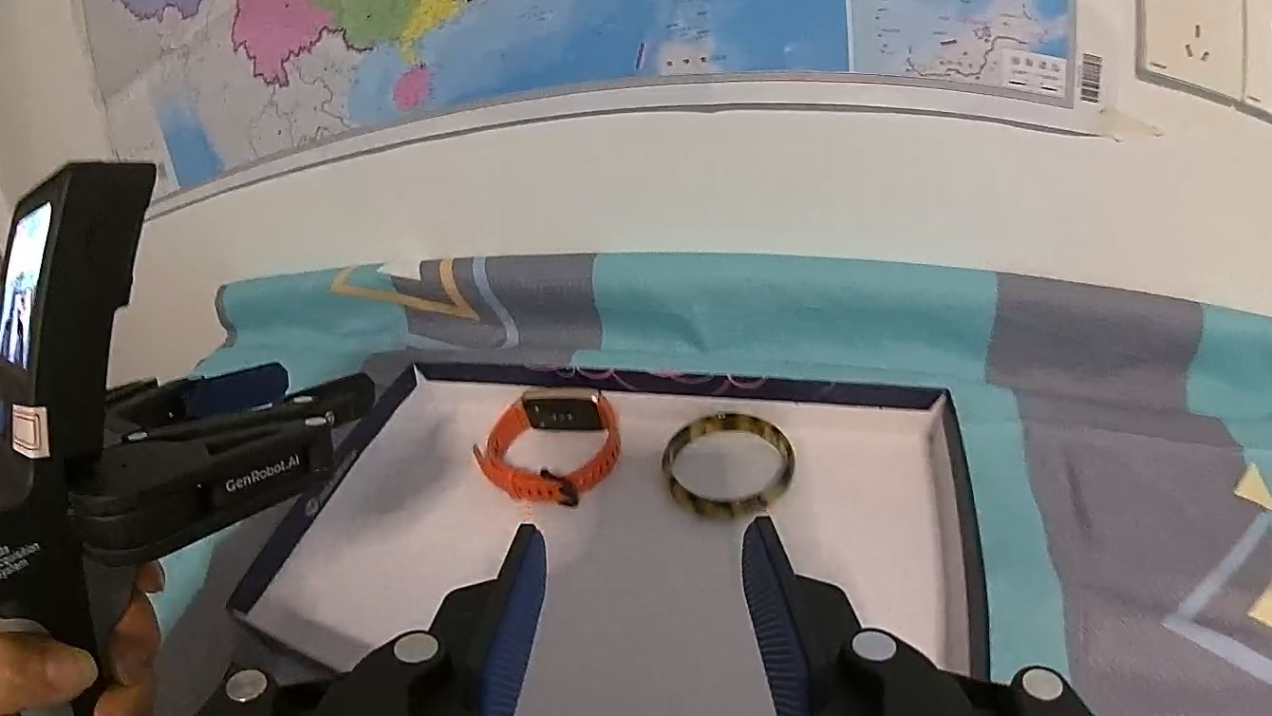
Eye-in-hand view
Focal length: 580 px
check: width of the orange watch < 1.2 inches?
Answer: No
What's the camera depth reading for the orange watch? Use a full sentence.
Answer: The image puts the orange watch at a depth of 11.6 inches.
